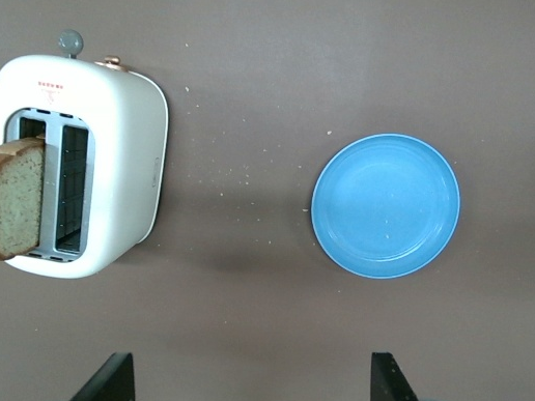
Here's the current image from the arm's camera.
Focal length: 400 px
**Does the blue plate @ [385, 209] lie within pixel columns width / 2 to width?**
yes

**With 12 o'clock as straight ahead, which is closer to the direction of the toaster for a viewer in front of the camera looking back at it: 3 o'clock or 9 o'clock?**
3 o'clock

